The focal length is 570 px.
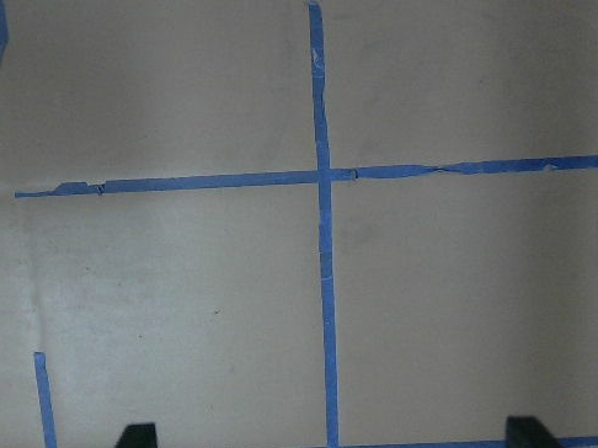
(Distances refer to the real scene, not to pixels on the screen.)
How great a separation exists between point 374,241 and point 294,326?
0.322 ft

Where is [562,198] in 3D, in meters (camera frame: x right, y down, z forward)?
(0.212, -0.020, 0.465)

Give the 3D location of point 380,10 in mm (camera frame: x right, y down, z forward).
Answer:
(62, -163, 440)

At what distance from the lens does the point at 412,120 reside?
454 millimetres

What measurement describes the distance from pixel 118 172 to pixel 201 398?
20.4 cm

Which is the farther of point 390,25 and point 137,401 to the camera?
point 137,401

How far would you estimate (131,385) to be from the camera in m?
0.490

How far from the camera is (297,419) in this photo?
49.6cm

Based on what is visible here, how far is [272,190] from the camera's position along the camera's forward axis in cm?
46.3

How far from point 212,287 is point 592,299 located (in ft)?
1.036

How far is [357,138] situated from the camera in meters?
0.456

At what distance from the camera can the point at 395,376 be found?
0.490 metres

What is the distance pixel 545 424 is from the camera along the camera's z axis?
49.8cm

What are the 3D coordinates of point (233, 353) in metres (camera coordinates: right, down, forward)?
(-0.056, 0.111, 0.486)

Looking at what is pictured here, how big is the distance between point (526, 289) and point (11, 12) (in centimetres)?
46.6

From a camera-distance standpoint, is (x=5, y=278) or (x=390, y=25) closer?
(x=390, y=25)

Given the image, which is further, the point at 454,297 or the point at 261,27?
the point at 454,297

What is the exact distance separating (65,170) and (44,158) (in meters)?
0.019

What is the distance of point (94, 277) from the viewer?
1.554 ft

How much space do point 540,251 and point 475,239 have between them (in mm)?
54

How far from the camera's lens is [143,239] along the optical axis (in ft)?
1.538
